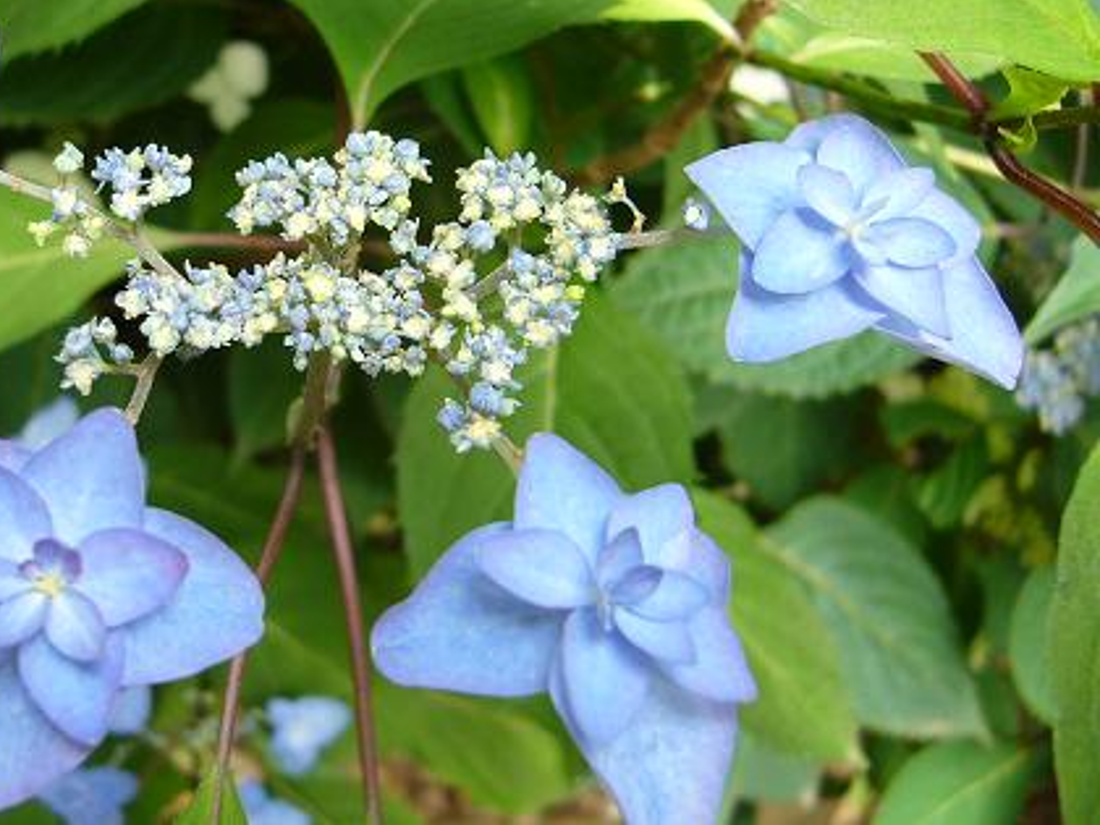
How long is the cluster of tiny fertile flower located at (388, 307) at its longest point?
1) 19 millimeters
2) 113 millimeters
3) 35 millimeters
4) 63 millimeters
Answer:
4)
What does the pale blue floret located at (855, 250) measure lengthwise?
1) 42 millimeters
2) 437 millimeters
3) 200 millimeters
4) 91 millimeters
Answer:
1)
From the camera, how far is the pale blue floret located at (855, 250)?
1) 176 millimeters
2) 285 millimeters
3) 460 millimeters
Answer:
2)
